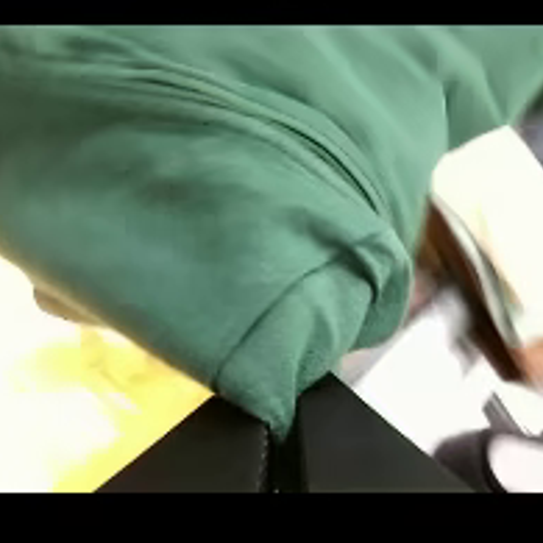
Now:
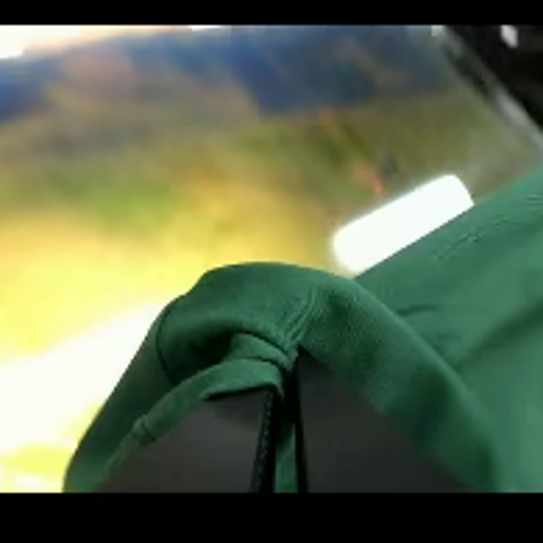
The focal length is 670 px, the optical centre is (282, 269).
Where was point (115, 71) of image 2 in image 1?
out of view
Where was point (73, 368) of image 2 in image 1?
out of view
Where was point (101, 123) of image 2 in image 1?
out of view
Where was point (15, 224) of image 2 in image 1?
out of view
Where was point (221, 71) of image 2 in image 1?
out of view
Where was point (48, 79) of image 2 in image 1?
out of view
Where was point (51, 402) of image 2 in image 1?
out of view
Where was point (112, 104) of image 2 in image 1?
out of view
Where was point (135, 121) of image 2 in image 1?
out of view
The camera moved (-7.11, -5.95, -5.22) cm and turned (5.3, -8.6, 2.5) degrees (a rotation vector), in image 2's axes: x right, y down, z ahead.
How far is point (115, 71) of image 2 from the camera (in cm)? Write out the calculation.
In image 1: out of view, so can't triangulate
Depth by eye: about 77.8 cm
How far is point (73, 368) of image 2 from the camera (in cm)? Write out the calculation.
In image 1: out of view, so can't triangulate
Depth by eye: about 59.2 cm
